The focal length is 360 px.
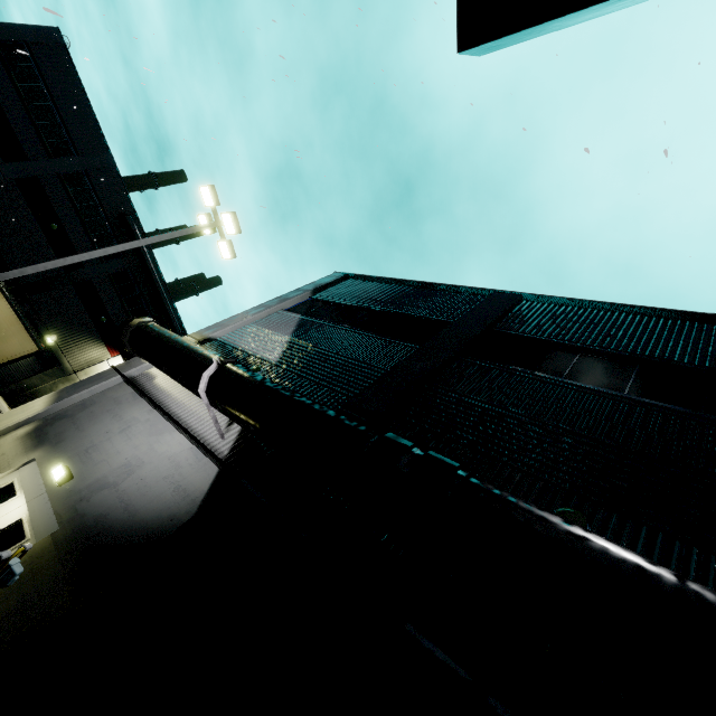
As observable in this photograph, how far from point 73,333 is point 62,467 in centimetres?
3011

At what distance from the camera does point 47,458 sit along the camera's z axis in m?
8.08

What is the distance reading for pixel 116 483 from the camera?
7000 mm

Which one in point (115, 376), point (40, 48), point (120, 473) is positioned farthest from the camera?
point (40, 48)

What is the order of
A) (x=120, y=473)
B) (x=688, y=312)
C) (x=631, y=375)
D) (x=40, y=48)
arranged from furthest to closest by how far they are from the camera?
(x=40, y=48) > (x=688, y=312) > (x=631, y=375) > (x=120, y=473)

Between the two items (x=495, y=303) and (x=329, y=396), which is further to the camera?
(x=495, y=303)

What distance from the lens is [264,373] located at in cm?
1002

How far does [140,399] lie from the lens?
976 centimetres

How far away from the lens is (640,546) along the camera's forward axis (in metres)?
4.54

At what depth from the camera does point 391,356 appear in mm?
9773

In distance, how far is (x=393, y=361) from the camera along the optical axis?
31.1ft

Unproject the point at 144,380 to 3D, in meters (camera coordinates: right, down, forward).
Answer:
(-6.39, 0.69, 10.73)

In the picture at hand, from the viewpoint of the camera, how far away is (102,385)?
10555 mm

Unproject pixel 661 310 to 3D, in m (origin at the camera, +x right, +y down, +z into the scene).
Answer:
(7.89, -1.23, 9.30)

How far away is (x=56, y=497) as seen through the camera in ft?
22.7

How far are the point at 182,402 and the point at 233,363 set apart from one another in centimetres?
295

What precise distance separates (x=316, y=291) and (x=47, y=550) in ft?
39.1

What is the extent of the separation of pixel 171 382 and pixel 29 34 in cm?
3257

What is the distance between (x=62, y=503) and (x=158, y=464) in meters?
1.70

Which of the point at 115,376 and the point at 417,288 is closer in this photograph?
the point at 115,376

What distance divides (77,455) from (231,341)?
5.49m

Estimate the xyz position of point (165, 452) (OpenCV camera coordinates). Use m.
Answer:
(-4.11, 2.01, 7.62)

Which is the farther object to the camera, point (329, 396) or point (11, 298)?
point (11, 298)
